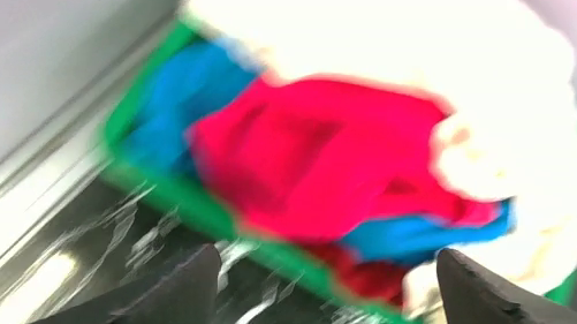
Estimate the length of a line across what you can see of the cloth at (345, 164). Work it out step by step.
Real size ~ 9.0 cm
Edge pixels: (345, 82), (345, 233)
Size in pixels = 233 - 82 = 151 px
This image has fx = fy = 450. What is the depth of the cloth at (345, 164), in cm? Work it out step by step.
Depth = focal length * real size / size in pixels = 450 * 9.0 / 151 = 26.8 cm
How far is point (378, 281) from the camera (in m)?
0.312
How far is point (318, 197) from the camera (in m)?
0.267
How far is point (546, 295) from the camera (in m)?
0.376
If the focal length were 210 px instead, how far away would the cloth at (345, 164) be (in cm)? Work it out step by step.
Depth = focal length * real size / size in pixels = 210 * 9.0 / 151 = 12.5 cm
